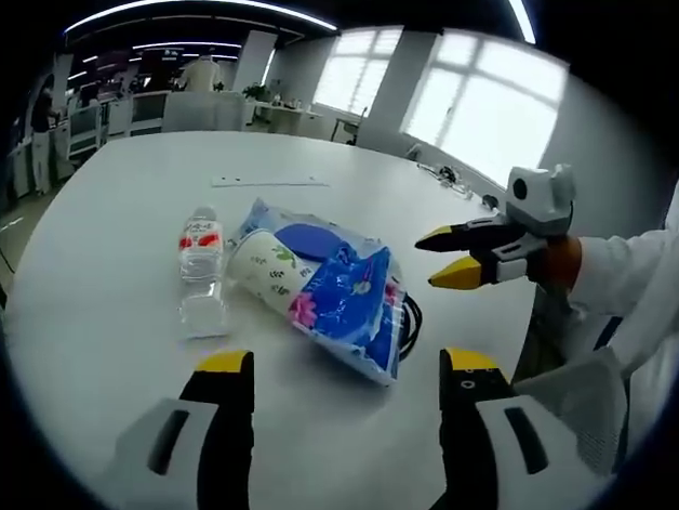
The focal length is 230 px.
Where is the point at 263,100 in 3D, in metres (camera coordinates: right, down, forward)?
(-1.169, -2.317, 2.721)

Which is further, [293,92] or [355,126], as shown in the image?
[293,92]

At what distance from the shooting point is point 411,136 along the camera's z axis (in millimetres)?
2475

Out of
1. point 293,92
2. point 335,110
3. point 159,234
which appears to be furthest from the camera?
point 293,92

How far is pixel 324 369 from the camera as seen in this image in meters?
0.193

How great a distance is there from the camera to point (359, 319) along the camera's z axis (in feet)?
0.592

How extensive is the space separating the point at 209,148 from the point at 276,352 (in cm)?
65.6

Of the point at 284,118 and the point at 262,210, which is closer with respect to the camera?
the point at 262,210

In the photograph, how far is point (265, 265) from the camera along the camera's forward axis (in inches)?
7.80

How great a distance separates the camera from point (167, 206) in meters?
0.298

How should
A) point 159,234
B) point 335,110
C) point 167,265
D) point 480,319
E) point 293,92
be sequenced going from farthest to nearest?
1. point 293,92
2. point 335,110
3. point 480,319
4. point 159,234
5. point 167,265

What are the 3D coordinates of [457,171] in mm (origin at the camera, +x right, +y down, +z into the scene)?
(994, -704, 1649)

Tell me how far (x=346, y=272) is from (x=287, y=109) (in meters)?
3.334

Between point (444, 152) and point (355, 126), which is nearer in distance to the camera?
point (444, 152)

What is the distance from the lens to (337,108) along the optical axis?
11.160 feet

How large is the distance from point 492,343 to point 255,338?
334 mm

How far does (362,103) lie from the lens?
3020mm

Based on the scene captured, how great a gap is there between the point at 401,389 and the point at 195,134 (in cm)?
99.0

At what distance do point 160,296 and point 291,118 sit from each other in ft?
11.807

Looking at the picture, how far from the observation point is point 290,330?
215 millimetres

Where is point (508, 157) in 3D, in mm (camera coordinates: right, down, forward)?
(1683, -976, 1661)

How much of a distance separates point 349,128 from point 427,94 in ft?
3.804

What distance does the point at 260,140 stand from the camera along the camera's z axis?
2.528ft
